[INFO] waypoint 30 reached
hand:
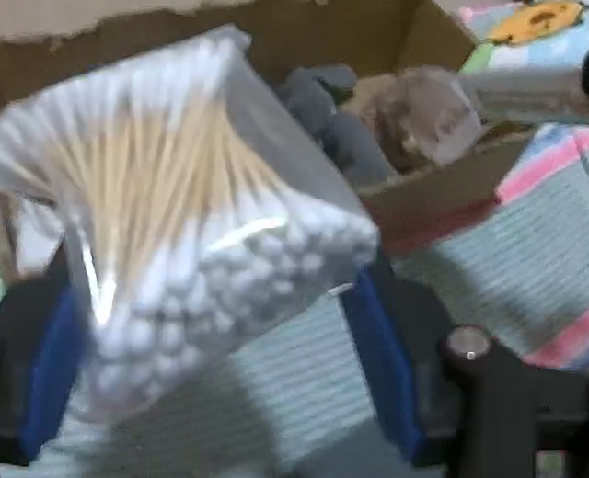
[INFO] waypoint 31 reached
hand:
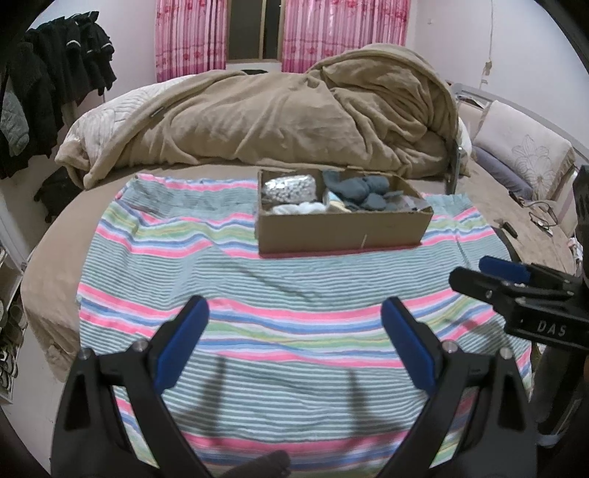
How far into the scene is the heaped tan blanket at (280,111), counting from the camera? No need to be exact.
50 centimetres.
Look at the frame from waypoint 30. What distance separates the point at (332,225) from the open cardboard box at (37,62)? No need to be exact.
20 centimetres.
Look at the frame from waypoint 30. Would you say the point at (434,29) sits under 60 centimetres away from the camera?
Yep.
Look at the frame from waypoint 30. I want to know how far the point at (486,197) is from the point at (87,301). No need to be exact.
26 centimetres.
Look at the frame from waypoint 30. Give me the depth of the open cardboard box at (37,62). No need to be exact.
23 centimetres.
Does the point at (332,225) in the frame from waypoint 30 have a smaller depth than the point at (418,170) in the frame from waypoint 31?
Yep.
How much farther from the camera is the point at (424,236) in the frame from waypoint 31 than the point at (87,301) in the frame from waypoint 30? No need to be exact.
25 centimetres.
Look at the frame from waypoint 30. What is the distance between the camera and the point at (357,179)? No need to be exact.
27 centimetres.
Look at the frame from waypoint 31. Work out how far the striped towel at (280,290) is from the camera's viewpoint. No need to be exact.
25 centimetres.
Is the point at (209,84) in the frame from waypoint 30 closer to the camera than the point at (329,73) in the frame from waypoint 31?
Yep.
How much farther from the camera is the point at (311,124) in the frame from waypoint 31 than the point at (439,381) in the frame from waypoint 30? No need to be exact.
43 centimetres.
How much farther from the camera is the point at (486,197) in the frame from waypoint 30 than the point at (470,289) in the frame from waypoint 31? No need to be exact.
19 centimetres.
